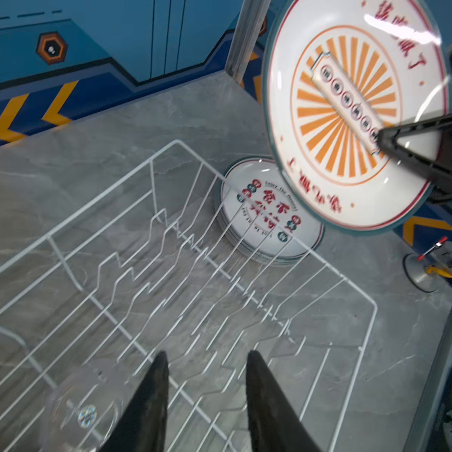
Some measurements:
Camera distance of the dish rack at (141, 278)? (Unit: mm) It's 368 millimetres away.
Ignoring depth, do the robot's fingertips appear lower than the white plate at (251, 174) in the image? Yes.
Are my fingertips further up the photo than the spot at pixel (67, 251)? No.
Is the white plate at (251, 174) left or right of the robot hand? right
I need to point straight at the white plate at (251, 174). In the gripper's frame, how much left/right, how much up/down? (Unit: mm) It's 86 millimetres right and 53 millimetres down in the gripper's frame.
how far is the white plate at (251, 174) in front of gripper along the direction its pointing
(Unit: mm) Approximately 402 millimetres.
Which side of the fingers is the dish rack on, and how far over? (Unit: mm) That's 95 millimetres left.
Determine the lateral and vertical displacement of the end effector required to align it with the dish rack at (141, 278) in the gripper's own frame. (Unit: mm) The in-plane displacement from the gripper axis to the dish rack at (141, 278) amounts to 95 millimetres left and 146 millimetres down.
